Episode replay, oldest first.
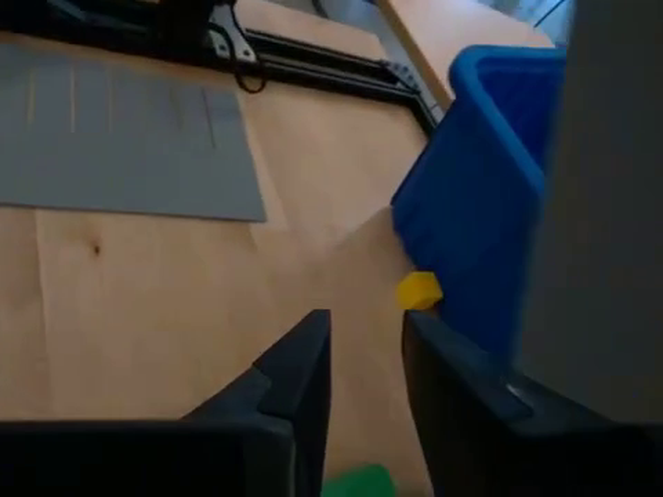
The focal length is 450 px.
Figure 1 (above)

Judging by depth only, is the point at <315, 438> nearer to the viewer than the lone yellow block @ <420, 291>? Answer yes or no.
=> Yes
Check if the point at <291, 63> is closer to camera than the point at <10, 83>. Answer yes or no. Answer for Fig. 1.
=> No
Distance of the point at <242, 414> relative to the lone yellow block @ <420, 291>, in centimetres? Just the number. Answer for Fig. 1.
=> 41.2
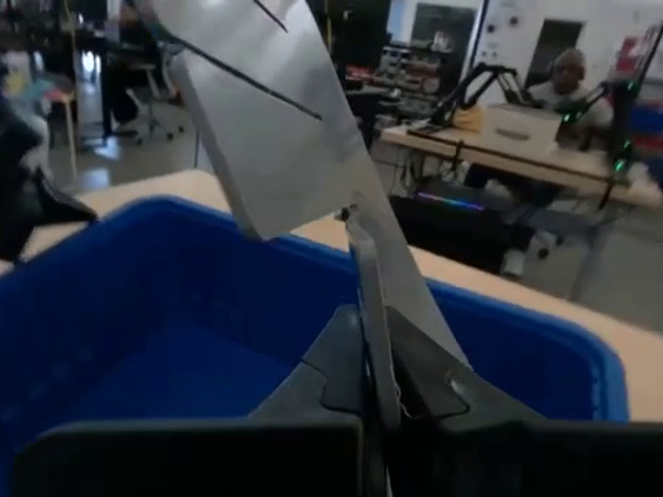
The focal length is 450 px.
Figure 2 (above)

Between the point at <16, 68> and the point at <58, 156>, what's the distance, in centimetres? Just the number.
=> 75.5
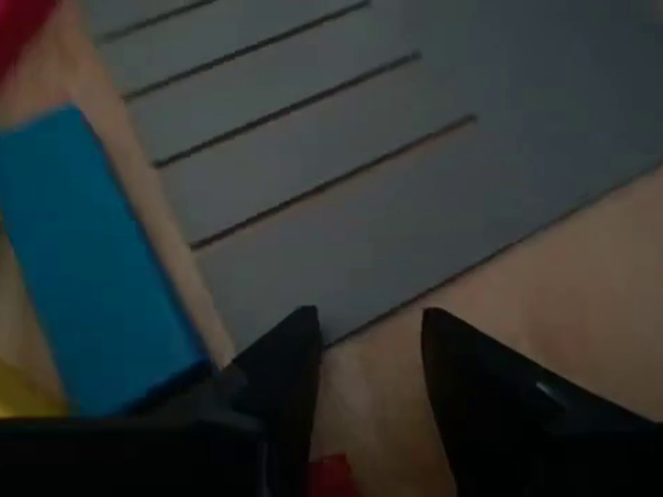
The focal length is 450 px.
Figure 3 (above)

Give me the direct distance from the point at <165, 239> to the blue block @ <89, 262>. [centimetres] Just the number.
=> 2.3
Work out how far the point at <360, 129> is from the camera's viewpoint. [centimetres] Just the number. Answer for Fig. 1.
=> 61.8
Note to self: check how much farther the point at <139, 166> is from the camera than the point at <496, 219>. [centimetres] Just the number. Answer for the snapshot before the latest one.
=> 145.1
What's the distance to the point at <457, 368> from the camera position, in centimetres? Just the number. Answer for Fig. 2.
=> 7.4
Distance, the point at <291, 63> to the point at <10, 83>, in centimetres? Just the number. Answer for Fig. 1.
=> 32.6
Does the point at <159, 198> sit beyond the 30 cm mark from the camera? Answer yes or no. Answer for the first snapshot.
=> Yes
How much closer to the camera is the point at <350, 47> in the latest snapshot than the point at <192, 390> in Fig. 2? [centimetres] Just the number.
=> 39.8
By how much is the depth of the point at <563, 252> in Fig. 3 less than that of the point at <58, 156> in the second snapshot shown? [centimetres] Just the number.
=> 316.7
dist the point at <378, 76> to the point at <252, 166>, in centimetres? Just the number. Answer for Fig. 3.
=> 5.6
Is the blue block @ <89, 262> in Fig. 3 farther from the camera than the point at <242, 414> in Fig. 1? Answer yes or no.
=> Yes
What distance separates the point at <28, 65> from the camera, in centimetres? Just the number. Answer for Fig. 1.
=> 40.5
